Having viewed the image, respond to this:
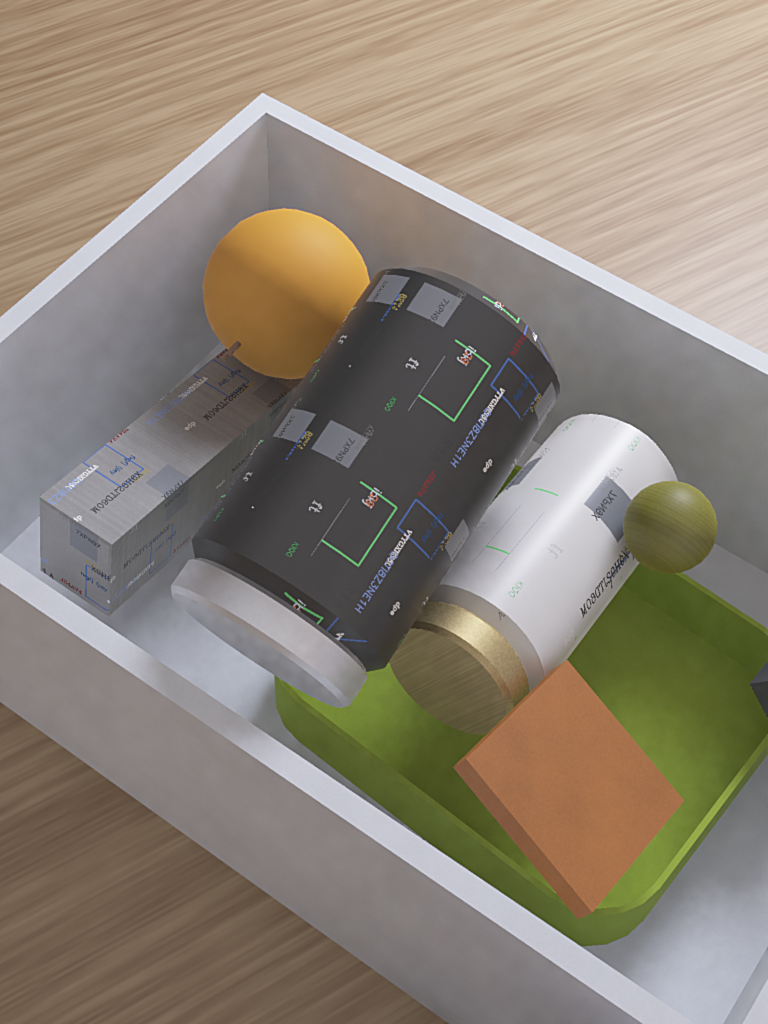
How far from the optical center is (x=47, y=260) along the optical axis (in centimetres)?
79.1

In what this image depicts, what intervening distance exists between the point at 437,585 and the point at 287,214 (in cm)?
17.4

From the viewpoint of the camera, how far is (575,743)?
0.55m

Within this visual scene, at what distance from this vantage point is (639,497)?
1.910 ft

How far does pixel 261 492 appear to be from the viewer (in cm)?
52.1

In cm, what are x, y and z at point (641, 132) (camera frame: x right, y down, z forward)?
(14.5, -21.3, 86.4)

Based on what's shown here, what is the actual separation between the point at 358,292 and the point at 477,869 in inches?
9.23

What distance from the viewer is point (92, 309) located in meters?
0.65

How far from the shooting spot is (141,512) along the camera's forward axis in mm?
596

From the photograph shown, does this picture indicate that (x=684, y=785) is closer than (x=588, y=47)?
Yes

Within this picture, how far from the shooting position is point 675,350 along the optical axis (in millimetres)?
630

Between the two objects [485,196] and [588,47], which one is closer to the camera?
[485,196]

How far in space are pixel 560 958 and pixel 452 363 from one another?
199 millimetres

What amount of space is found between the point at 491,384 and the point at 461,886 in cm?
17.0

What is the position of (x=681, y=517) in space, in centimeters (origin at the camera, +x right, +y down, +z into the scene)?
(11.0, 0.2, 57.0)

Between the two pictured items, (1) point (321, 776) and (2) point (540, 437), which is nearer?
(1) point (321, 776)

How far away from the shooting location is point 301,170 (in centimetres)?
69.7
